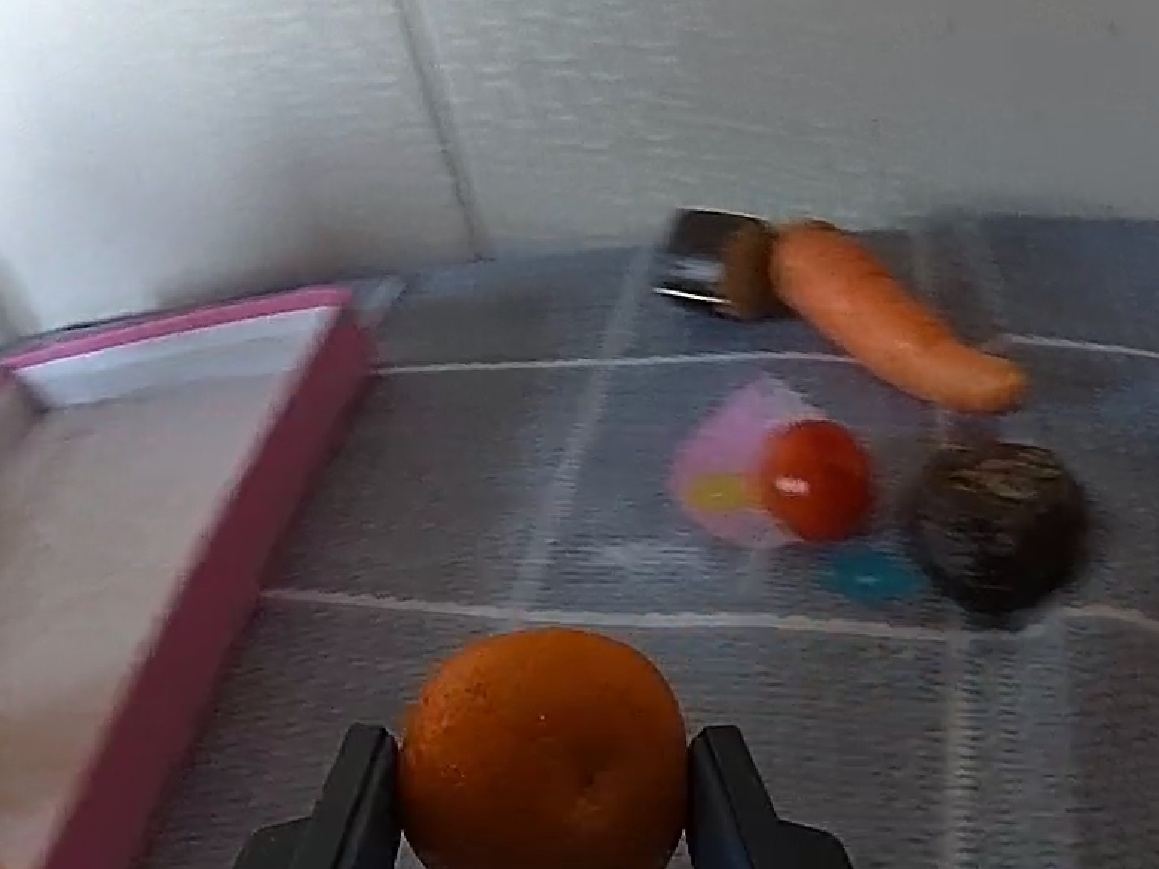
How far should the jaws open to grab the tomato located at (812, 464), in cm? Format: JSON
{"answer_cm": 2.8}
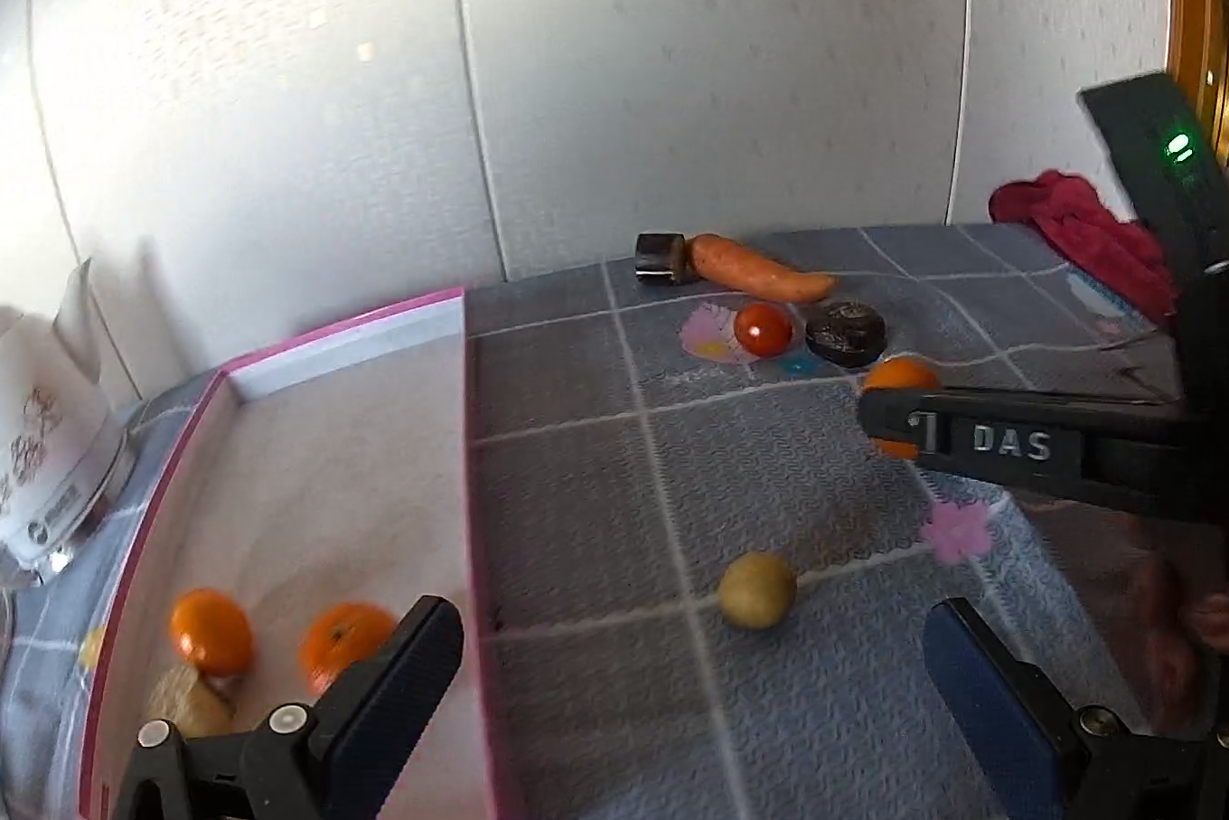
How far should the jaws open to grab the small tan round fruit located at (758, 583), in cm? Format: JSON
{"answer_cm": 2.4}
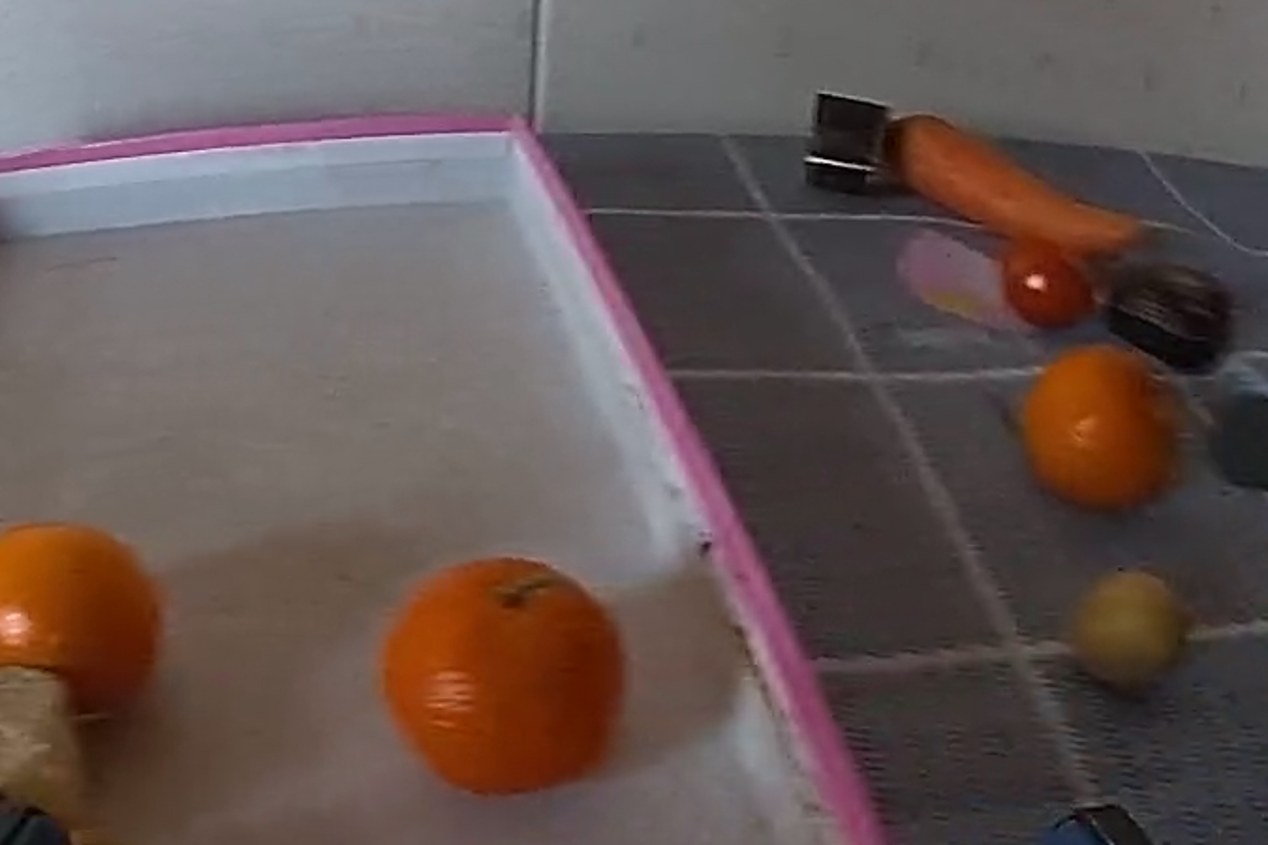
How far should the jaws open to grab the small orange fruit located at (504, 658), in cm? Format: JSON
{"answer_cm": 3.8}
